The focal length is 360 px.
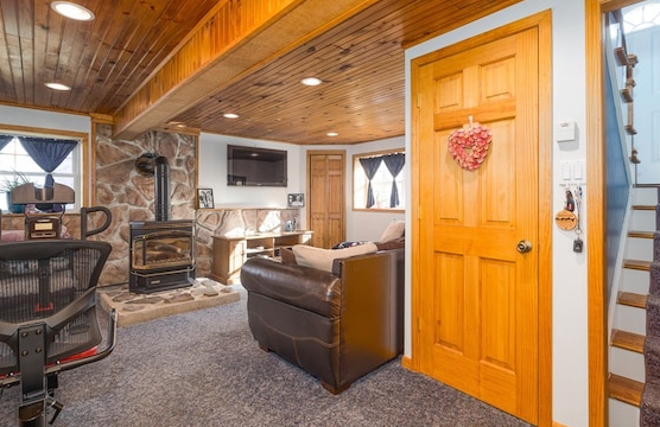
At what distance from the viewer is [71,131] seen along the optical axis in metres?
4.70

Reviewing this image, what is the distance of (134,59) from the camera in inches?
116

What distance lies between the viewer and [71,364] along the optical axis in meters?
1.56

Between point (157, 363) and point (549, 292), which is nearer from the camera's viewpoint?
point (549, 292)

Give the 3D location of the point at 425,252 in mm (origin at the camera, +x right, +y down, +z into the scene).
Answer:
(657, 263, 2396)

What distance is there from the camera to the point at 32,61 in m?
3.02

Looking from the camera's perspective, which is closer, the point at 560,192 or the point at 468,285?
the point at 560,192

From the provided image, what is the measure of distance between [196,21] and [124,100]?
7.69ft

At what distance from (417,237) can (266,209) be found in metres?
4.22

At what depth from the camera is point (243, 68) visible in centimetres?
229

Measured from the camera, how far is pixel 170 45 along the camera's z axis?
8.77 ft

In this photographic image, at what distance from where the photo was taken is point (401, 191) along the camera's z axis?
6.12 m

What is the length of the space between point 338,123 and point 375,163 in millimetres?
1527

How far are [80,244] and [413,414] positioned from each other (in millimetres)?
1897

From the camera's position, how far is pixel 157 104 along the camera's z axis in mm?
3263

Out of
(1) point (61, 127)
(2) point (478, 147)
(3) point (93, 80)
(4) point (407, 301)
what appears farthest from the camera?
(1) point (61, 127)

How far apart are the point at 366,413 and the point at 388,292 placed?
815 mm

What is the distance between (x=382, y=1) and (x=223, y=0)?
0.90 metres

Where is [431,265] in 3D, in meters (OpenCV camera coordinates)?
(0.69, 0.35, 2.36)

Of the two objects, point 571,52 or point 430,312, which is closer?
point 571,52

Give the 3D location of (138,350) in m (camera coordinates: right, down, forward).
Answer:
(-1.56, 1.12, 3.01)

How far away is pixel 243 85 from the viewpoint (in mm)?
3478

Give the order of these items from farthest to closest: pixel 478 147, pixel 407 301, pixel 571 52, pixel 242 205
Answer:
pixel 242 205 > pixel 407 301 > pixel 478 147 > pixel 571 52
